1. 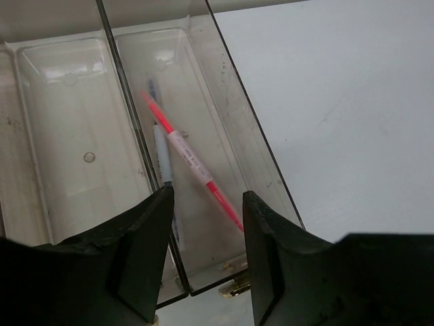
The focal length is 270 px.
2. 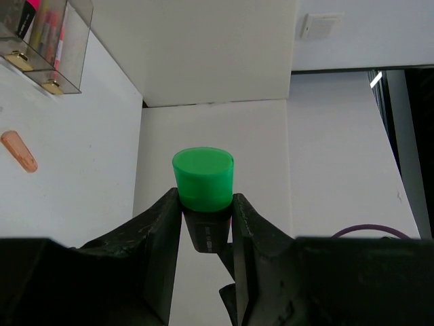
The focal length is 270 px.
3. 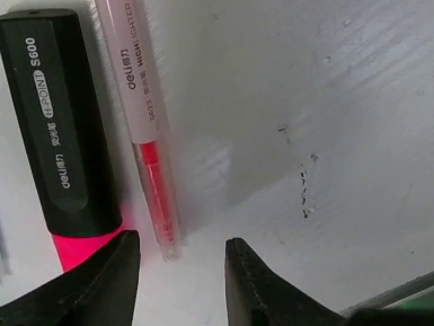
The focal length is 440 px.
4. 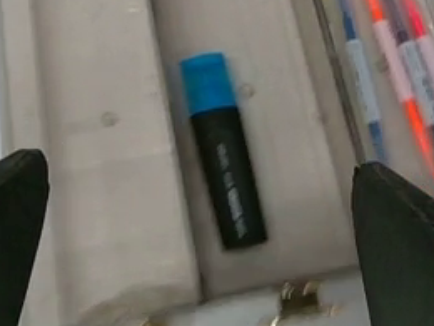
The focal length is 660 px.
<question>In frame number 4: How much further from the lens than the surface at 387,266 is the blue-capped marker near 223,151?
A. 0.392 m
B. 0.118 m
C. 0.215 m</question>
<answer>C.</answer>
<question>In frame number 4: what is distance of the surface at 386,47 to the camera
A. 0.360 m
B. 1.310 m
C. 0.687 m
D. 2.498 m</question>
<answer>A.</answer>
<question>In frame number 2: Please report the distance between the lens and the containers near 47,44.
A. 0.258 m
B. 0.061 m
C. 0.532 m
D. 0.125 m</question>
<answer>C.</answer>
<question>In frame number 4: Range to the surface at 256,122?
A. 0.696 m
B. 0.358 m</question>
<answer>B.</answer>
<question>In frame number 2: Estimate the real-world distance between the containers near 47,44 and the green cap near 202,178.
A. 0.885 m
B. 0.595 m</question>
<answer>B.</answer>
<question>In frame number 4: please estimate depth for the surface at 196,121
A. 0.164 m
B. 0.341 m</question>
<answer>B.</answer>
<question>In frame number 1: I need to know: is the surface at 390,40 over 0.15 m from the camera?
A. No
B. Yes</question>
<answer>B.</answer>
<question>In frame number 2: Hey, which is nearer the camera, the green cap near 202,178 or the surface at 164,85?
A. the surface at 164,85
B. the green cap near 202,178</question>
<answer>B.</answer>
